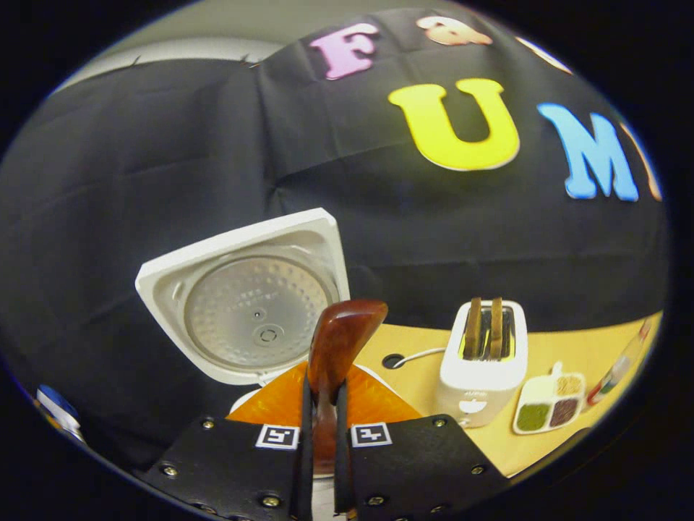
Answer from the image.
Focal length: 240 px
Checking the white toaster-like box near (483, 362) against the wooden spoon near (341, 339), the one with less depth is the wooden spoon.
